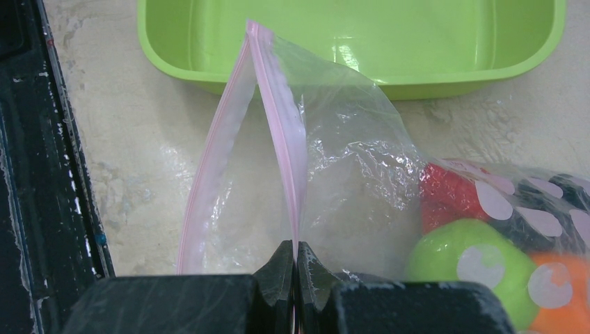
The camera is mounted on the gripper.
[request] what's the real distance the point at 27,150 to the point at 548,207
[cm] Roughly is fine.
[reply] About 48 centimeters.
[request] Estimate the camera's range to the point at 27,150. [cm] Roughly is fine.
[reply] Roughly 32 centimeters.
[request] checking depth order, the point at 352,248 or the point at 48,83 nearer the camera?
[reply] The point at 352,248 is closest.
